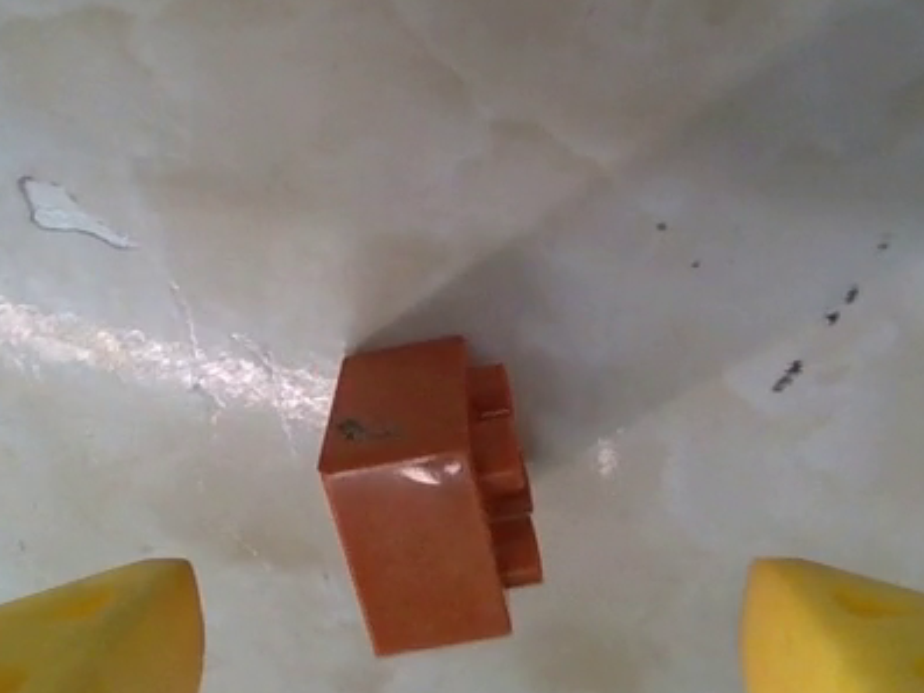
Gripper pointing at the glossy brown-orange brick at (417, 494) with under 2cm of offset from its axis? Yes.
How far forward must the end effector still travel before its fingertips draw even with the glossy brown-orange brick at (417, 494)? 2.1cm.
